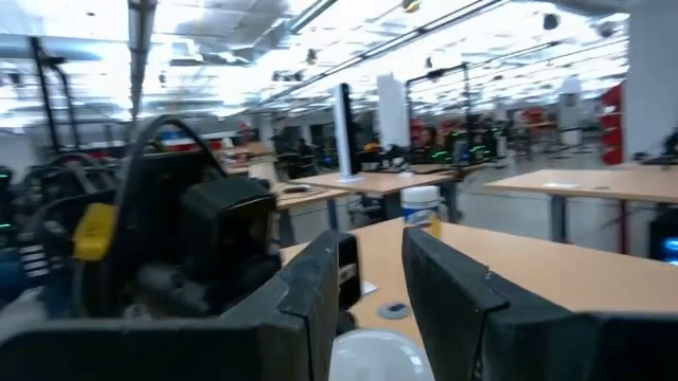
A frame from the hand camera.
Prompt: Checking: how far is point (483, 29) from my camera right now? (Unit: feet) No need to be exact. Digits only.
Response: 15

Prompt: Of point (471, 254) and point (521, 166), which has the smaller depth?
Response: point (471, 254)

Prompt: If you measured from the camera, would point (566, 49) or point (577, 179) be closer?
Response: point (577, 179)

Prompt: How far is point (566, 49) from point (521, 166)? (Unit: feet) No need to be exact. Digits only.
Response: 5

